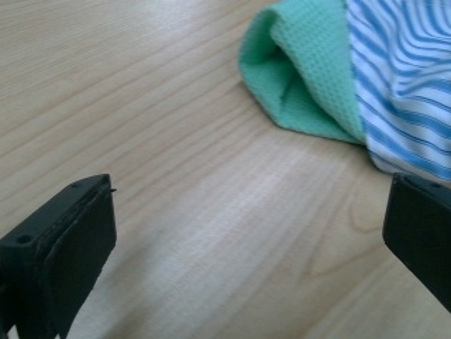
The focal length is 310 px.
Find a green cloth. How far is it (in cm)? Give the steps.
Pixel: (317, 110)
Edges: (246, 83), (349, 68)
Size in the image = sqrt((349 - 246)**2 + (83 - 68)**2) = 104 px
Actual size ~ 4.6 cm
Distance = focal length * actual size / size in the image = 310 * 4.6 / 104 = 13.7 cm
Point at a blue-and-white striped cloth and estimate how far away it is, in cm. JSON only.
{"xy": [431, 52], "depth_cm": 16.1}
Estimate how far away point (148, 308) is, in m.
0.107
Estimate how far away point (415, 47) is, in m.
0.165
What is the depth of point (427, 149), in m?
0.123
